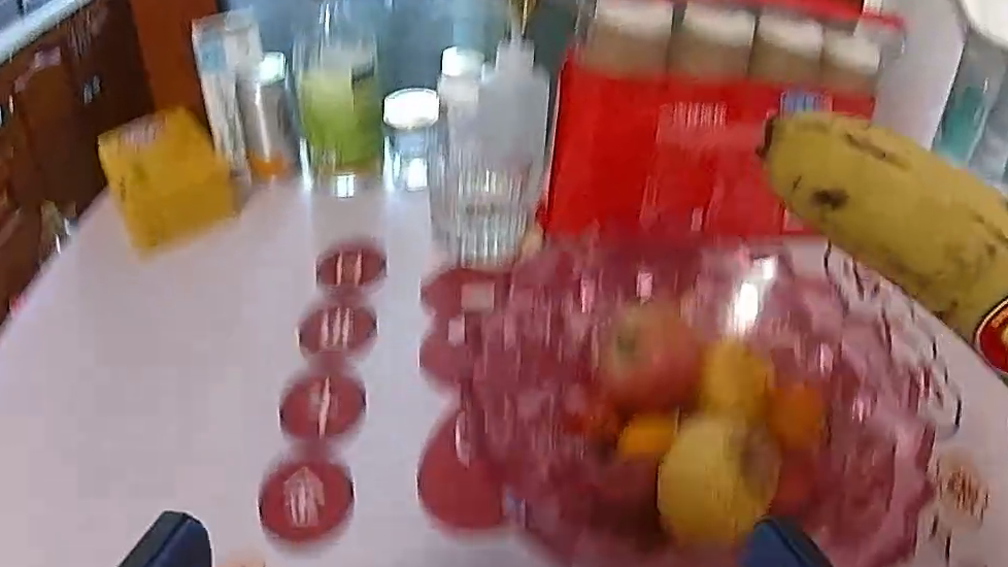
From the camera, which is not to the right of the other, the red apple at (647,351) or the bottle at (338,90)? Answer: the bottle
Claim one: the red apple sits left of the bottle at (338,90). Claim two: the red apple sits right of the bottle at (338,90). Which claim is true, the second claim or the first claim? Answer: the second claim
Working up from the photo's lower edge, would the red apple be met sooner than the bottle at (338,90)? Answer: yes
